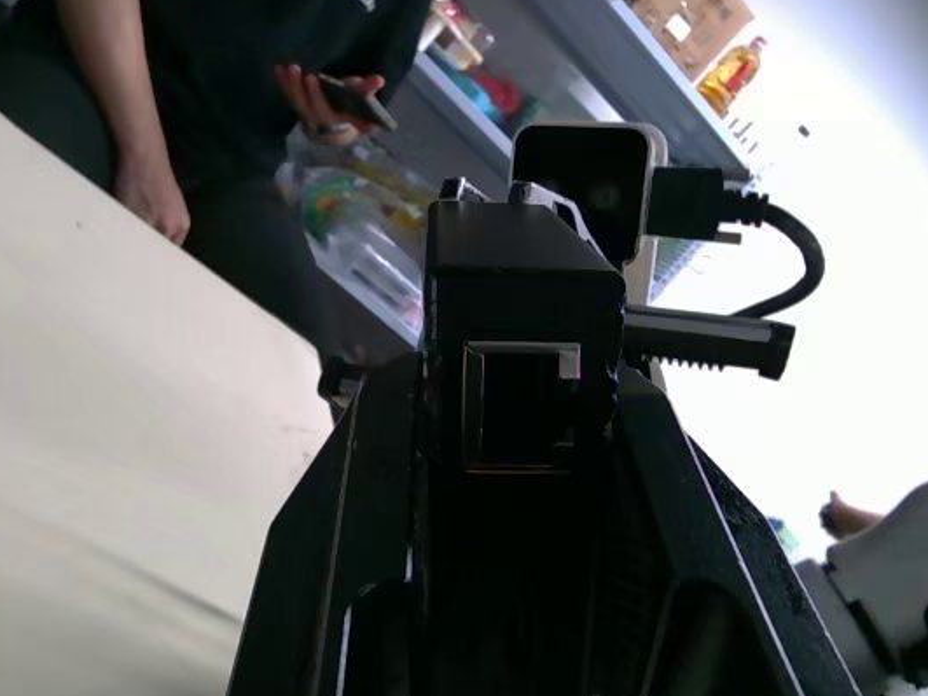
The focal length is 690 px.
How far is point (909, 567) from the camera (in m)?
0.296
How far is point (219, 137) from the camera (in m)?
0.967
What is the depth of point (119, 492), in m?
0.312
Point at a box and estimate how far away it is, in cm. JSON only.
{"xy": [689, 6], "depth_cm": 142.9}
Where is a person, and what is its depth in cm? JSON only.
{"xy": [219, 55], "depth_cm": 92.5}
